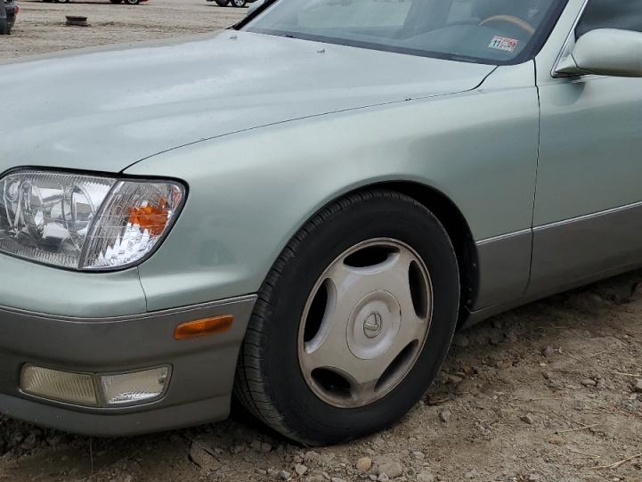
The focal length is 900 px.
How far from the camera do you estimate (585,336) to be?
3.49 metres

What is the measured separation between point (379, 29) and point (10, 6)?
45.1ft

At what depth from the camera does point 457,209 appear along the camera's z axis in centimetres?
264

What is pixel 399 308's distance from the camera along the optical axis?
2606mm

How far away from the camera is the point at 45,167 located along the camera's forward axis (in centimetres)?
220

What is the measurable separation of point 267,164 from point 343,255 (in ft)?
1.14

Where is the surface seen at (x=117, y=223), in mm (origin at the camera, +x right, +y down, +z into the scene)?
(-467, -41, 2121)

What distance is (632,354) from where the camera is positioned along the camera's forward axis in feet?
11.0

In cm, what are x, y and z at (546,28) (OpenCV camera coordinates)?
(74, -70, 292)

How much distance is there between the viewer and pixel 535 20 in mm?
2966

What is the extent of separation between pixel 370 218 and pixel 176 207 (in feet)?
1.83

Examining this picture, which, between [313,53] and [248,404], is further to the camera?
[313,53]

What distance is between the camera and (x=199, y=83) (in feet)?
8.85

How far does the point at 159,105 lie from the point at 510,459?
55.5 inches

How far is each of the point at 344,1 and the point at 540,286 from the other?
1.39 m

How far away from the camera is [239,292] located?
2.22m

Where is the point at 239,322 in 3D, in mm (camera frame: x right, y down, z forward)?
(-200, 199, 2245)

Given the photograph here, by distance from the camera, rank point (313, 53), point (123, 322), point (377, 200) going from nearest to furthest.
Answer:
point (123, 322)
point (377, 200)
point (313, 53)

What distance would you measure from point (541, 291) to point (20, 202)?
1738 mm

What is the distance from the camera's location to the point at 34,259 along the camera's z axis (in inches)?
85.4

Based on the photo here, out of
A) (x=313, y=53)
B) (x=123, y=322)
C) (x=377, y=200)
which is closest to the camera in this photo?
(x=123, y=322)

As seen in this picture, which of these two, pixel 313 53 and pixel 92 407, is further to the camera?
pixel 313 53

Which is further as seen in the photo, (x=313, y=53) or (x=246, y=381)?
(x=313, y=53)
